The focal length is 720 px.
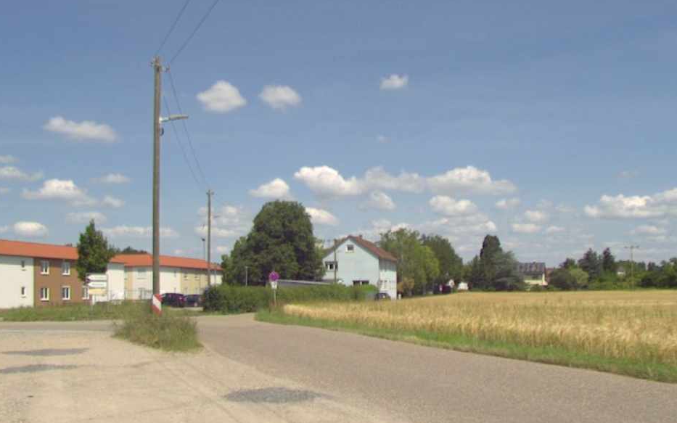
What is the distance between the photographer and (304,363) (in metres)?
13.5

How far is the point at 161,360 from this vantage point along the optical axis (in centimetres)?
1529

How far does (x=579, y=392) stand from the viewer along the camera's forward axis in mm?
9114

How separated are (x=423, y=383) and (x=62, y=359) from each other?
9.28 meters

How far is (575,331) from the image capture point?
14800 millimetres

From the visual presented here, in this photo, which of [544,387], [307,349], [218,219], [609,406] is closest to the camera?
[609,406]

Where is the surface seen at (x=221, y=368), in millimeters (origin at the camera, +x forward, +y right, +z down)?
(13445, -2226, 2893)

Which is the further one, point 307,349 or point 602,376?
point 307,349

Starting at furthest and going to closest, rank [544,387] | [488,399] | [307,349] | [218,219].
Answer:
1. [218,219]
2. [307,349]
3. [544,387]
4. [488,399]

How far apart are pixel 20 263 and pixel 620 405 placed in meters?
75.1

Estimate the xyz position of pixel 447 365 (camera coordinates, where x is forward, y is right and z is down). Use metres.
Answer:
(12.48, 1.87, 2.60)

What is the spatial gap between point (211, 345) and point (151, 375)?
20.4ft

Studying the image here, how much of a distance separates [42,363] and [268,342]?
5985mm

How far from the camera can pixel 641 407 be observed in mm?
8093

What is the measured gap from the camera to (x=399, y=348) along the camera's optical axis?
16.6m

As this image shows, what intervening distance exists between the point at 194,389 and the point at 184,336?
27.7 feet

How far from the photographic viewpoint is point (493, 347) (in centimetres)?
1544

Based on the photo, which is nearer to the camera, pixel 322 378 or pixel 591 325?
pixel 322 378

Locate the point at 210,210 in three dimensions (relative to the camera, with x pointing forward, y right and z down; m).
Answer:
(55.54, -9.95, -0.06)

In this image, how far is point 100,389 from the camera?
433 inches

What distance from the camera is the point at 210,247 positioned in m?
55.2

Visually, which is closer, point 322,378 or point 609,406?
point 609,406

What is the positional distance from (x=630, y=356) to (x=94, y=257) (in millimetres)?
41352
